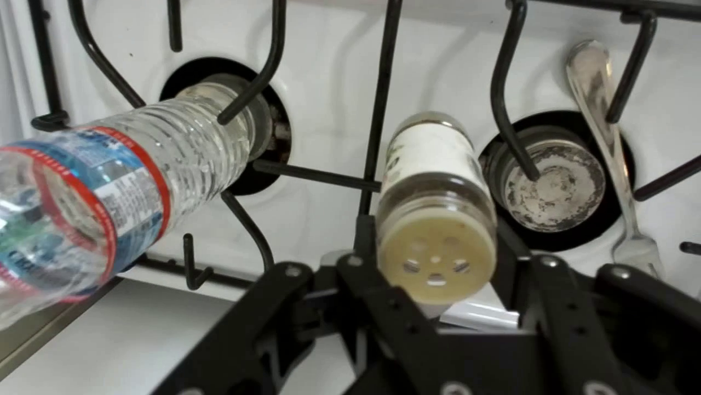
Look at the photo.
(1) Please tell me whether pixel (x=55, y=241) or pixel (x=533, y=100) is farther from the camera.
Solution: pixel (x=533, y=100)
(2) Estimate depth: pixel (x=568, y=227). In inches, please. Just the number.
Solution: 10.1
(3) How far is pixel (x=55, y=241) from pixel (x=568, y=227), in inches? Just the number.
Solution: 10.6
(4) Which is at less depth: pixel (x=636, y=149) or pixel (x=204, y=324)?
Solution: pixel (x=636, y=149)
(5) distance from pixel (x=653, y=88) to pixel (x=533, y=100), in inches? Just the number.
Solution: 2.4
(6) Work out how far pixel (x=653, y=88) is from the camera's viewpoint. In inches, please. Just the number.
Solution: 9.0
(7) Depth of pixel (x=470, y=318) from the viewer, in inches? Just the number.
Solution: 12.0
